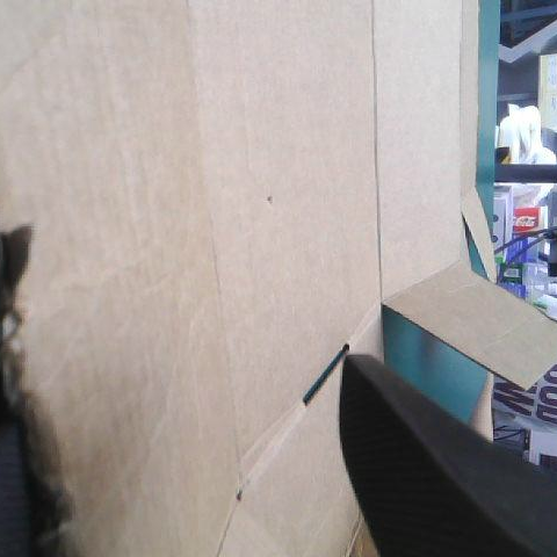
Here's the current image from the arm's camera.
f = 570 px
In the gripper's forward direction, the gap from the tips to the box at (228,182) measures 7 centimeters.
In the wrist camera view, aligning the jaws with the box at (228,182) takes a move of 1 centimeter right and 3 centimeters up.
